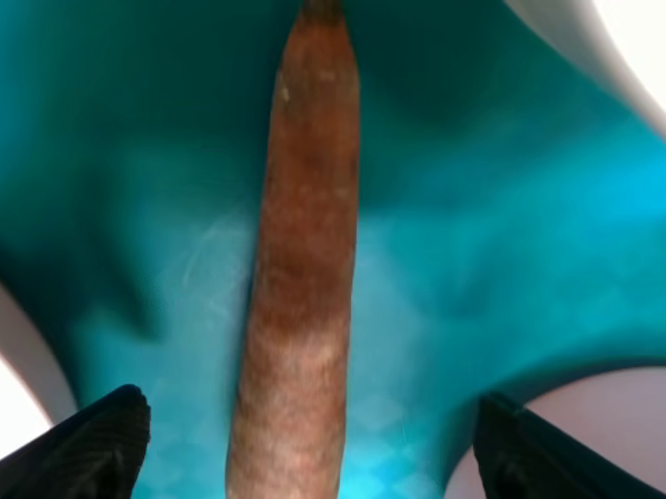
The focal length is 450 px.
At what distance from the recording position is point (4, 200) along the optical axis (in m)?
0.09

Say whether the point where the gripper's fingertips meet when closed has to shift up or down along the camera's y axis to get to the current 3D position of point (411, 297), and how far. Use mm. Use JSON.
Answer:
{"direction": "up", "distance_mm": 23}

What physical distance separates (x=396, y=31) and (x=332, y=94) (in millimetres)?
22

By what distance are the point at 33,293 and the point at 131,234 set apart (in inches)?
1.08

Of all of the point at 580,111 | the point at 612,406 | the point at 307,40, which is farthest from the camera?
the point at 612,406

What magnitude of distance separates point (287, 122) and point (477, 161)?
1.68 inches

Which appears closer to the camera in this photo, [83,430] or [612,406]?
[83,430]

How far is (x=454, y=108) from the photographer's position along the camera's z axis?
0.09 m

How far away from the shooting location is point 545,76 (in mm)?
86

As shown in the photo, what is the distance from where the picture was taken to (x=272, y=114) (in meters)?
0.07

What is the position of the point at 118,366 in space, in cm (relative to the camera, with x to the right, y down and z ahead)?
(-5.3, 2.9, 10.9)

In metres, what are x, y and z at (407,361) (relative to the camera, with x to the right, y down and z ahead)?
(0.019, 0.029, 0.117)

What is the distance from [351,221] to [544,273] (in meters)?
0.06

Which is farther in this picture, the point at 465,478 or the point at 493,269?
the point at 465,478

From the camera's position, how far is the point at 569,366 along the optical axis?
0.408 feet

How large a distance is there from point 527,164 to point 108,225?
0.09 m

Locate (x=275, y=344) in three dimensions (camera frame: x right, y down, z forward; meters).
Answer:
(-0.011, 0.018, 0.086)

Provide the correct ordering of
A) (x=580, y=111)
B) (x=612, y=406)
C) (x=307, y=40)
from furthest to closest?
1. (x=612, y=406)
2. (x=580, y=111)
3. (x=307, y=40)

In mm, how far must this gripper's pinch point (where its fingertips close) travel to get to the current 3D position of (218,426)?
40

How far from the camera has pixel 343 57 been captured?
6.8 cm

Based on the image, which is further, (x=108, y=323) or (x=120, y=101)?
(x=108, y=323)

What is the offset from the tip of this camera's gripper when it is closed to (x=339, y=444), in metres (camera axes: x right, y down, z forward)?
(0.006, 0.009, 0.004)

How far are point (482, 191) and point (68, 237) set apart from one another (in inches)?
3.43

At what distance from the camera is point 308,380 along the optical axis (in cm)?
8.8

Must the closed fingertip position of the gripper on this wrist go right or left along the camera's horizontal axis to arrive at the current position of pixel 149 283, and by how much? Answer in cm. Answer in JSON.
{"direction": "left", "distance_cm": 3.6}

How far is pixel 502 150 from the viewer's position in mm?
92

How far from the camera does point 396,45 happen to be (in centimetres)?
8.1
